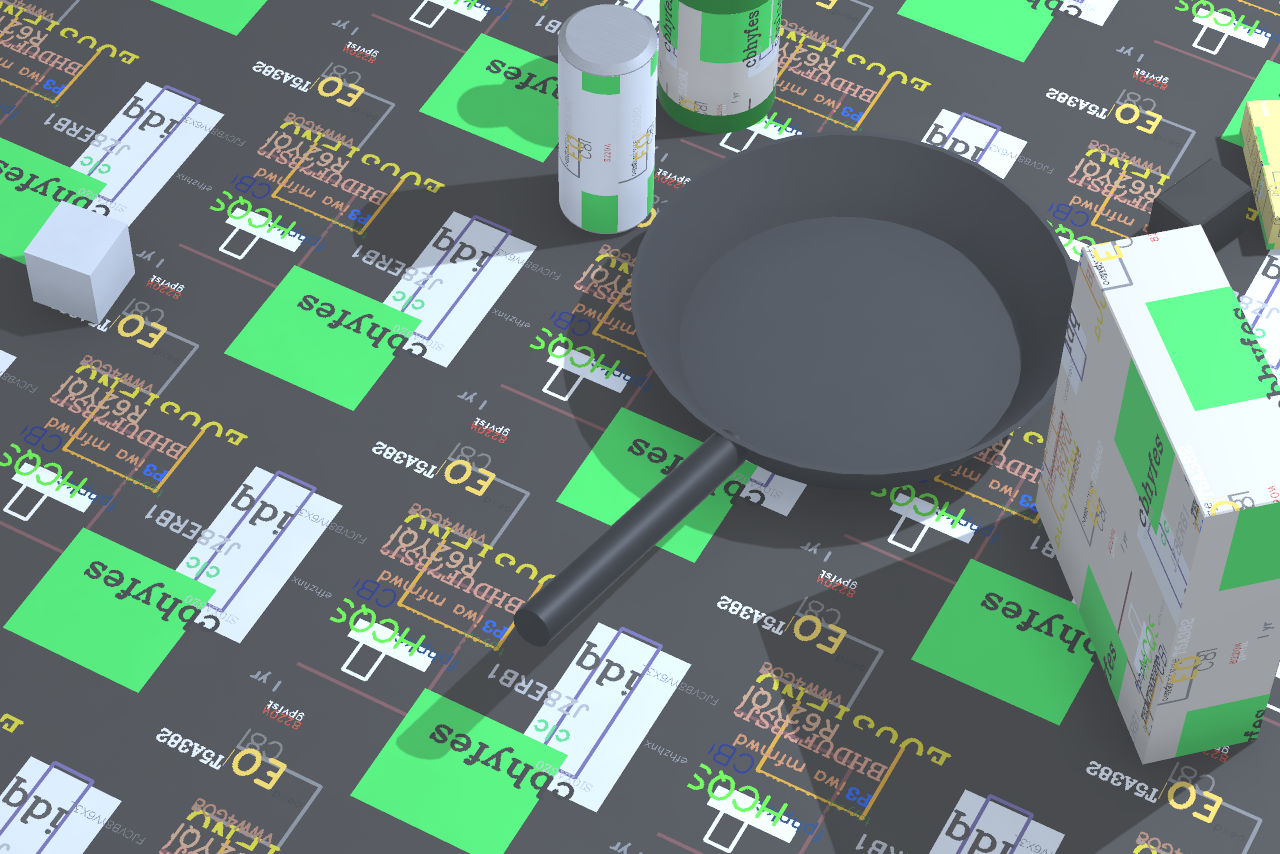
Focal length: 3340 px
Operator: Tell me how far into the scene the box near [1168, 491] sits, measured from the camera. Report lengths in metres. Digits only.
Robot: 1.53
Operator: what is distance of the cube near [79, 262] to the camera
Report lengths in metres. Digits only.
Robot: 1.79
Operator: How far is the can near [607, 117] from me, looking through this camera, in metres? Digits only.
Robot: 1.78
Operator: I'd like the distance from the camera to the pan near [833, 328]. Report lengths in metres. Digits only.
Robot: 1.82
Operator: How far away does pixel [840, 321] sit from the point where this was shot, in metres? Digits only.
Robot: 1.82
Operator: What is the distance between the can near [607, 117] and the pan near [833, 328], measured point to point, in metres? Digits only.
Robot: 0.17
